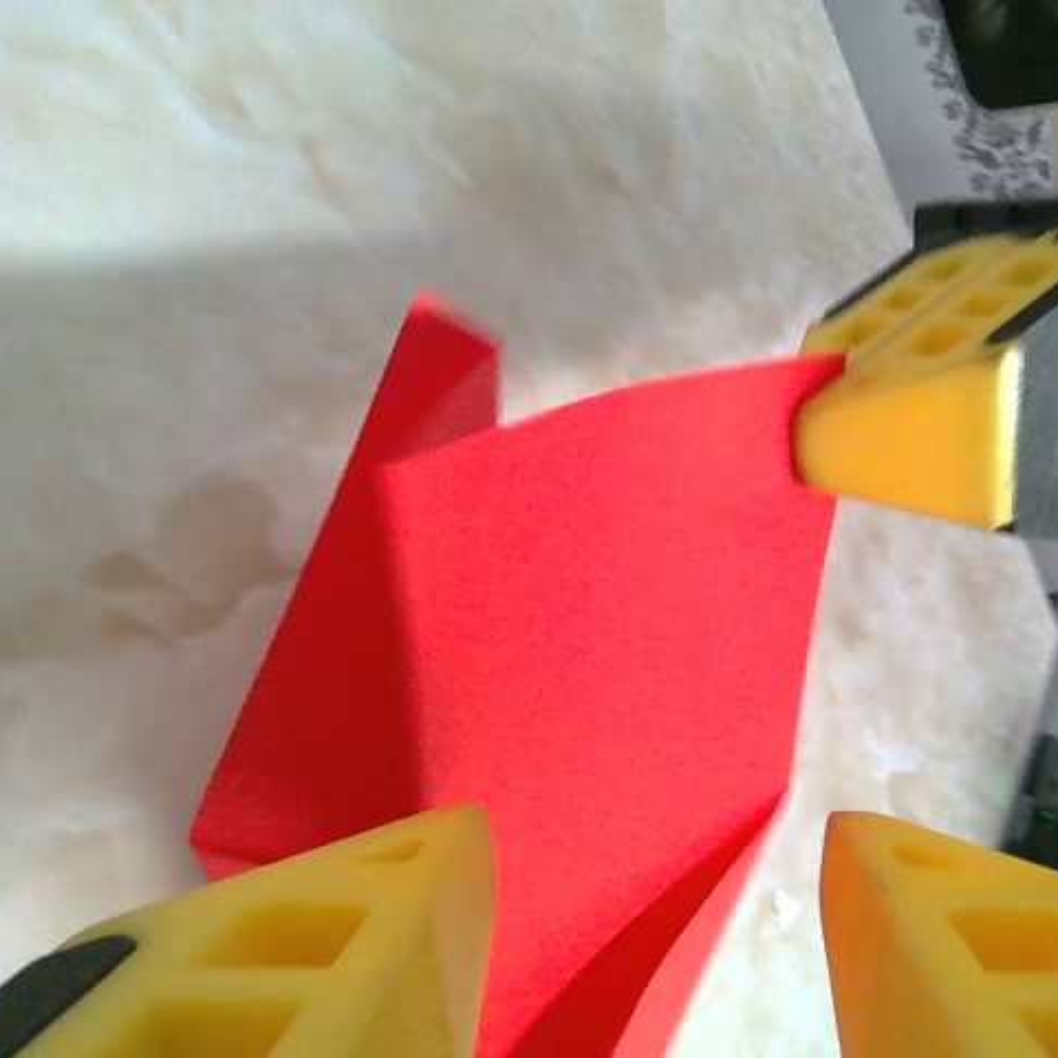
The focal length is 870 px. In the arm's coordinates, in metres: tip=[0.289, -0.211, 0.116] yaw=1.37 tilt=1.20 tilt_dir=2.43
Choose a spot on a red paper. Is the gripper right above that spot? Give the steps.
Red paper: pixel (560, 629)
Spot straight below the gripper: (195, 901)
Gap right in the picture ≈ 0.008 m
Gap up in the picture ≈ 0.035 m
Picture right, in the arm's axes = (cos(yaw), sin(yaw)) = (cos(1.37), sin(1.37)) = (0.199, 0.980)
Picture up, in the arm's axes = (-sin(yaw), cos(yaw)) = (-0.980, 0.199)
Move = gap right × picture right + gap up × picture up = 0.008 × (0.199, 0.980) + 0.035 × (-0.980, 0.199) = (-0.033, 0.015) m
New position = tip + move = (0.289, -0.211) + (-0.033, 0.015) = (0.256, -0.196) m
Distance to move = √((-0.033)² + 0.015²) = 0.036 m
Lined up (within 0.02 m)? 0.036 ≥ 0.02, so no
